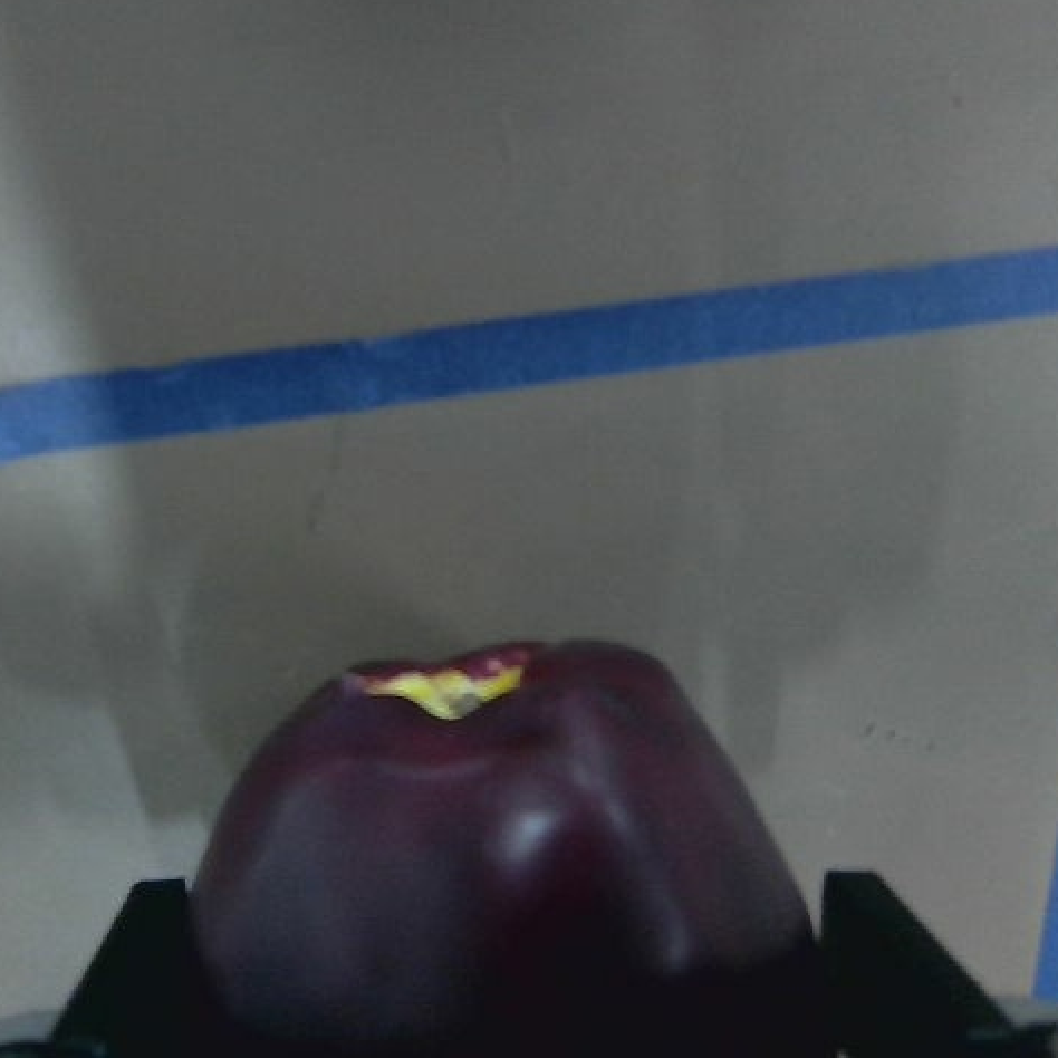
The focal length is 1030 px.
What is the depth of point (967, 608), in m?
0.163
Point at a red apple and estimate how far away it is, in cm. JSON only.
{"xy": [494, 851], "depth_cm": 13.4}
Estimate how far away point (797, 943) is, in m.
0.148
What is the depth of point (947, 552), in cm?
15.9
